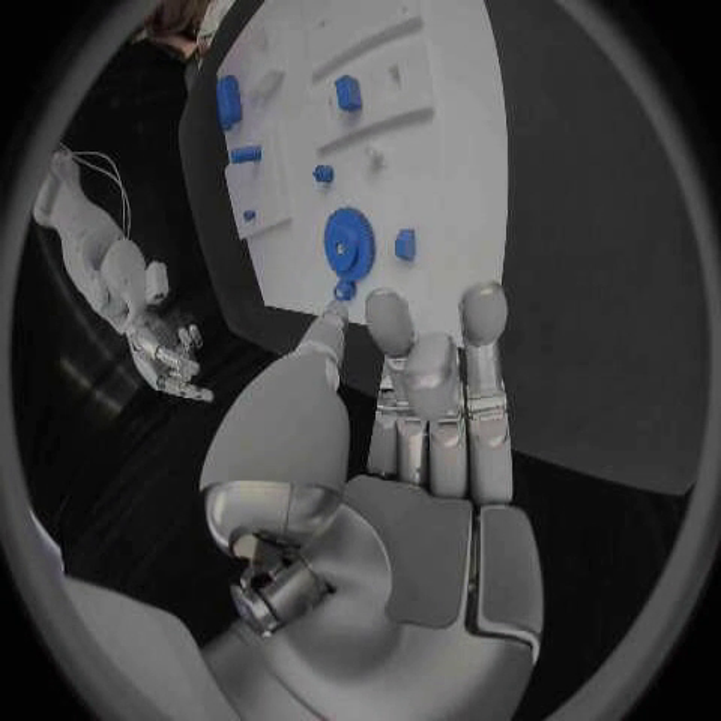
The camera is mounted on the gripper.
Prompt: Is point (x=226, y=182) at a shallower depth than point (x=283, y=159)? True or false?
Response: false

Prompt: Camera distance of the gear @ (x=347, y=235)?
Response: 172 millimetres

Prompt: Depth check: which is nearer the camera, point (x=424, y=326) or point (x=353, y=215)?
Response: point (x=353, y=215)

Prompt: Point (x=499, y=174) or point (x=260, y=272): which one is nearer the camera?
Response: point (x=499, y=174)

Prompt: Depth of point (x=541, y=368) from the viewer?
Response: 146 millimetres

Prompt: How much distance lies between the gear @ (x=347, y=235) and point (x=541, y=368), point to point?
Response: 207 millimetres

